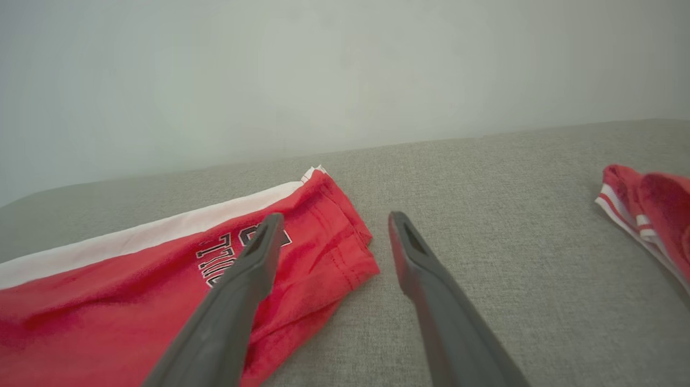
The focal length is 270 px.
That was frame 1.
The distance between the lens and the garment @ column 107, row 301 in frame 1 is 15.5 centimetres.
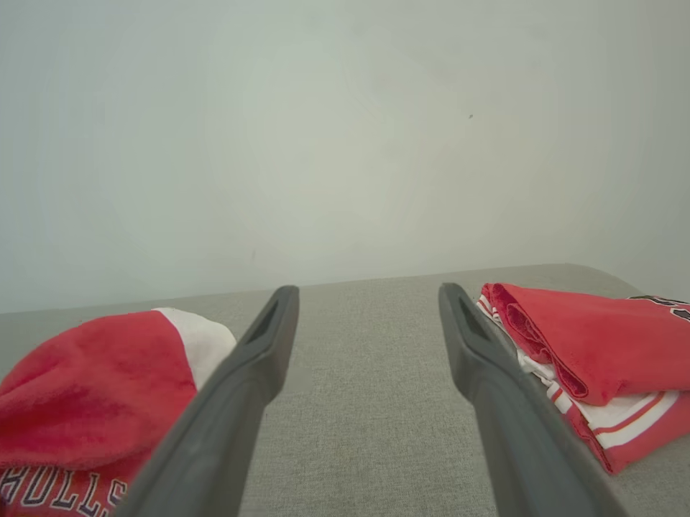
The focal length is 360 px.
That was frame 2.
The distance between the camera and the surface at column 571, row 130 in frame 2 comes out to 49.6 centimetres.
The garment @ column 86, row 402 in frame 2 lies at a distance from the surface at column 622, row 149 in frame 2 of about 68.2 centimetres.
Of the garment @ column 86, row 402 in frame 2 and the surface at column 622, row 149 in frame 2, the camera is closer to the garment @ column 86, row 402 in frame 2.
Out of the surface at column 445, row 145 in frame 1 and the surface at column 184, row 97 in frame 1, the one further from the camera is the surface at column 184, row 97 in frame 1.
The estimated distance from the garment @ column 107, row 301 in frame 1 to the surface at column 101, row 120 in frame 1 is 44.6 centimetres.
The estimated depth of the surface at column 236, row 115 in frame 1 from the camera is 41.2 centimetres.
